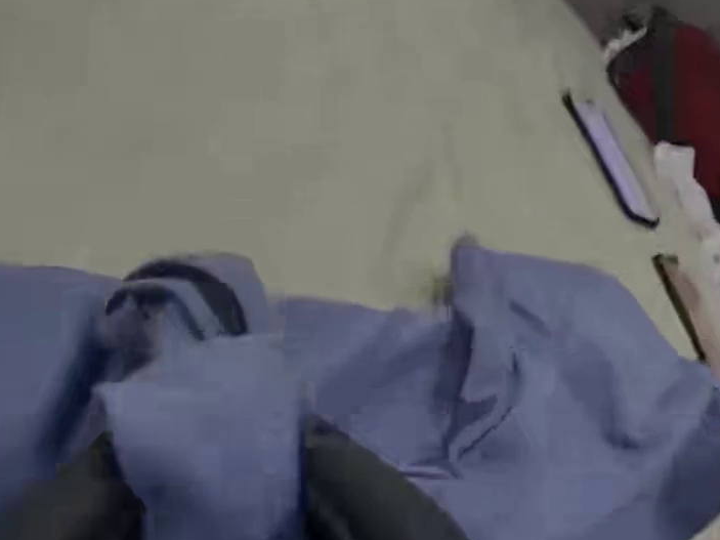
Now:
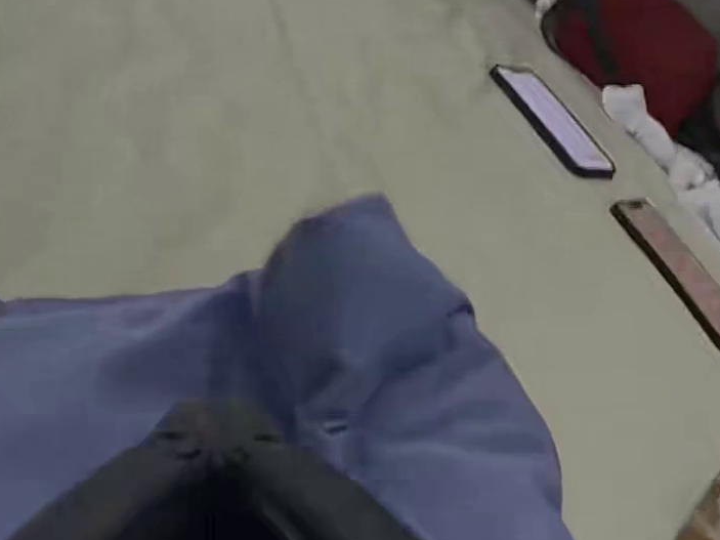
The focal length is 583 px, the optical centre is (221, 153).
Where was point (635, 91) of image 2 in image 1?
[686, 154]
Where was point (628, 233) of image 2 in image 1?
[665, 285]
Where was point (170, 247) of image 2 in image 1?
[271, 194]
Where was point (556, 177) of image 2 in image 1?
[610, 215]
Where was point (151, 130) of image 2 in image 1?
[258, 69]
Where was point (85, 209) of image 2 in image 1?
[190, 134]
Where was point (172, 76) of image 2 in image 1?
[281, 20]
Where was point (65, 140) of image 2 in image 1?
[173, 57]
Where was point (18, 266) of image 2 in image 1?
[117, 179]
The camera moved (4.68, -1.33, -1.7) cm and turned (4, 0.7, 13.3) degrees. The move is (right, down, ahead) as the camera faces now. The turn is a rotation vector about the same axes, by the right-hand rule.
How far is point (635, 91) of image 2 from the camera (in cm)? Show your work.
Same point in image 1: (686, 154)
Lens distortion: too large to triangulate
Estimated depth ≈ 59.8 cm
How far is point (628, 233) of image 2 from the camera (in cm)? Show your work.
Same point in image 1: (665, 285)
Lens distortion: too large to triangulate
Estimated depth ≈ 41.8 cm
